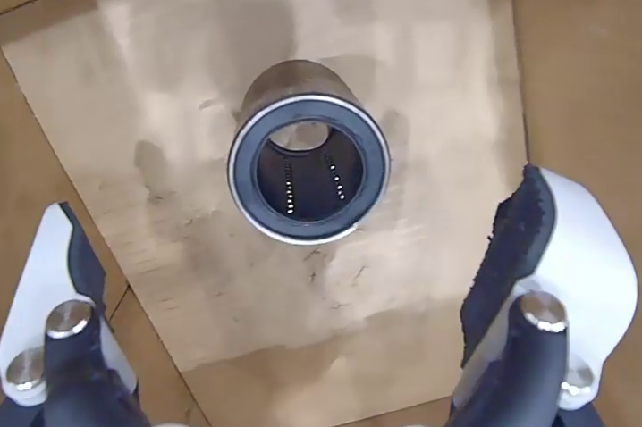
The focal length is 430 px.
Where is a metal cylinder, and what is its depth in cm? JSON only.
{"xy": [301, 197], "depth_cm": 15.1}
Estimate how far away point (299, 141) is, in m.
0.200
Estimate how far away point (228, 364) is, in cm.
24.8
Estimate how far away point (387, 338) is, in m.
0.249
